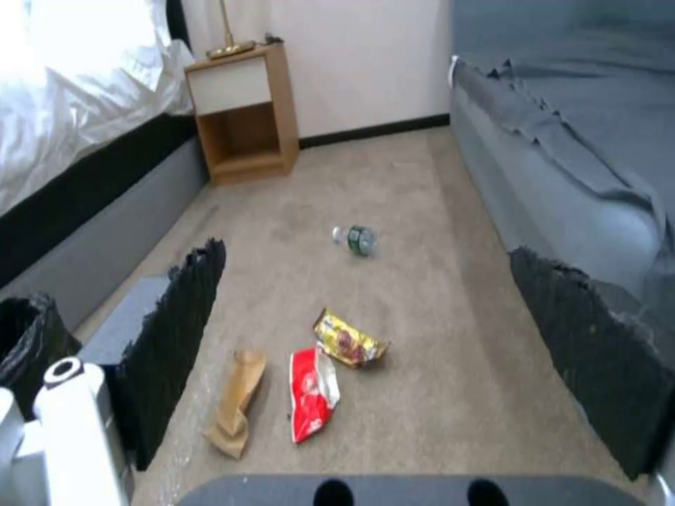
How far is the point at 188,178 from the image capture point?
5.419 feet

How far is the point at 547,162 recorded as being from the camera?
23.42 inches

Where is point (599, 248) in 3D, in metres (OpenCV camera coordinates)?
(0.343, -0.007, 0.446)

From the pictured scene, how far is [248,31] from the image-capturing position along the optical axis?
1.810m

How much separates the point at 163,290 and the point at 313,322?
0.817 meters

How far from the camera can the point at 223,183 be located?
1.772m

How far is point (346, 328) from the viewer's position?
2.732 ft

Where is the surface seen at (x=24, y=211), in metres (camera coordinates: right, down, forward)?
(-0.857, -0.092, 0.931)

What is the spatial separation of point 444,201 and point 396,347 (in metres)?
0.610

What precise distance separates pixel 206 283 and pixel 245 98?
163.3cm

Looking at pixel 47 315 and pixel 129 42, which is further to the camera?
pixel 129 42

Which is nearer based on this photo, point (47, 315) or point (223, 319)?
point (47, 315)

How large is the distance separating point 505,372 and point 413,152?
1113mm

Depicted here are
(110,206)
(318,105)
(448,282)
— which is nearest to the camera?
(448,282)

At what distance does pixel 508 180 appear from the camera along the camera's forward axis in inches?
30.87

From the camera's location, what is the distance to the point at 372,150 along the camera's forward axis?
1771 mm

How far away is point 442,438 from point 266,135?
1640 mm

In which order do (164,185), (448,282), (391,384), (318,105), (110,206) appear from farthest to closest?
(318,105) > (164,185) > (110,206) > (448,282) > (391,384)

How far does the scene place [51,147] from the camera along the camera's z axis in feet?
3.069

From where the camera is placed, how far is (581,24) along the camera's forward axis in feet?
4.682

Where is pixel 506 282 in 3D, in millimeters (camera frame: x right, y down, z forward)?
(436, 53, 883)

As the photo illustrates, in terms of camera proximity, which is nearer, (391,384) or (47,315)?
(47,315)

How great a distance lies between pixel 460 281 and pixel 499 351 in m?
0.210
